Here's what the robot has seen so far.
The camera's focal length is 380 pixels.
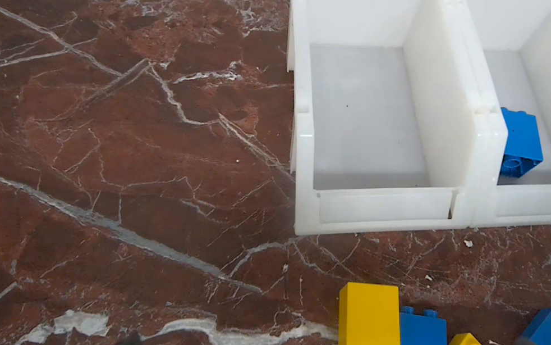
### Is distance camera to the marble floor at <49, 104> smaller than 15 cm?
no

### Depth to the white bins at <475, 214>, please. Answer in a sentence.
The white bins at <475, 214> sit about 24.1 cm away.

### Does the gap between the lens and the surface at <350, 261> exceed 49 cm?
no

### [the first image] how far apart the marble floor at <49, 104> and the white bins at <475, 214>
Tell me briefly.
~32.2 cm

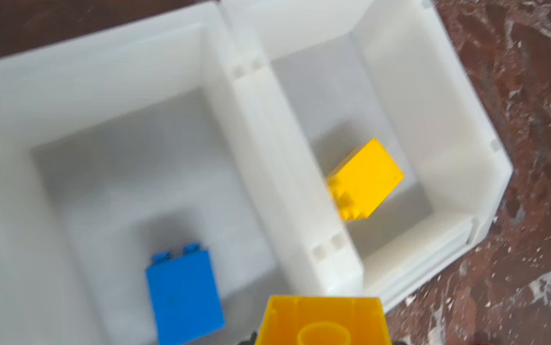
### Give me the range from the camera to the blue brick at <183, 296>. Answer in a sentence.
The depth is 20.2 cm.

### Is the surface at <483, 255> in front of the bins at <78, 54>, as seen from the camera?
no

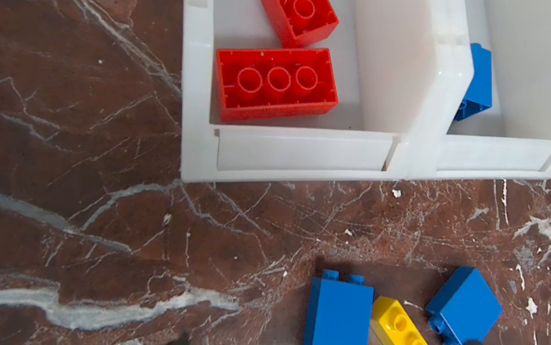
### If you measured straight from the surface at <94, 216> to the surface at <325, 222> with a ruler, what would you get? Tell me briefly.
Straight line: 11.9 cm.

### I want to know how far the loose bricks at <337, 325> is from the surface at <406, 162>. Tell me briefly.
~8.8 cm

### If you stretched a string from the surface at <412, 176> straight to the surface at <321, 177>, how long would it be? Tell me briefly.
Just about 5.5 cm.

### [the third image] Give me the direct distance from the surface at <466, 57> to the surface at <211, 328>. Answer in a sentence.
It's about 17.7 cm.

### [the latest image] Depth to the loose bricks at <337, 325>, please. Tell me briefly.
Roughly 19.9 cm from the viewpoint.

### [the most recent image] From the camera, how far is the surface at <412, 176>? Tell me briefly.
Depth: 20.7 cm.

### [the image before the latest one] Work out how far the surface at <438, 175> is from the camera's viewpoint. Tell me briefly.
Looks like 25.3 cm.

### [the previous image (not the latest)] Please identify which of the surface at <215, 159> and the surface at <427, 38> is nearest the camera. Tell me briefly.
Should be the surface at <427, 38>.

